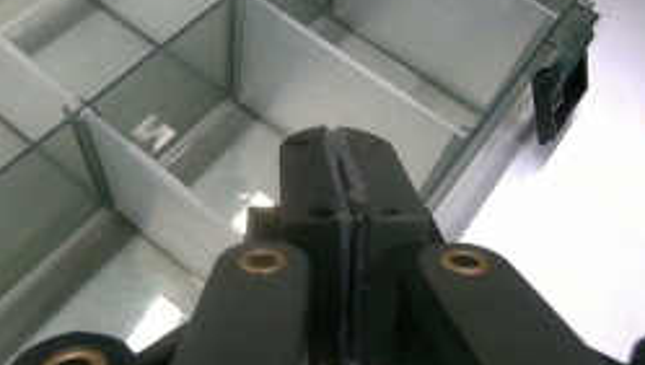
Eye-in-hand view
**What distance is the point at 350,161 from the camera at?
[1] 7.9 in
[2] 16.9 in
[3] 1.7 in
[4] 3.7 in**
[4] 3.7 in

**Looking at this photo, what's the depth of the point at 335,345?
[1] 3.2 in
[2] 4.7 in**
[1] 3.2 in

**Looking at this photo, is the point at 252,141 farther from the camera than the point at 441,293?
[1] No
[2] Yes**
[2] Yes

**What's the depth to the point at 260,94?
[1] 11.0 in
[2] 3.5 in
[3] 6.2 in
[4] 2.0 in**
[3] 6.2 in

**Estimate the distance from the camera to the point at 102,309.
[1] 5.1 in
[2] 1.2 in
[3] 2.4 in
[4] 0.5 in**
[1] 5.1 in

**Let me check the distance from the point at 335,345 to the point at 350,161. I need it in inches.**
1.2 in

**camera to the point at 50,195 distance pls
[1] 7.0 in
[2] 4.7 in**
[2] 4.7 in

